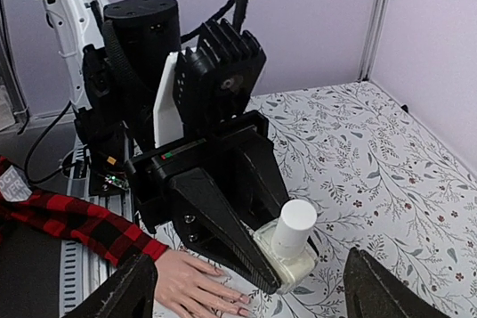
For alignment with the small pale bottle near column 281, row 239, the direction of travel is right.
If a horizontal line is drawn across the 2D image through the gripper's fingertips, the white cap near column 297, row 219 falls above it.
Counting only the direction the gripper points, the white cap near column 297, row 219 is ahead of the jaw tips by 2.7 centimeters.
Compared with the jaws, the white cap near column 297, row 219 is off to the right.
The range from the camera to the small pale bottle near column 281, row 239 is 12.6 centimeters.
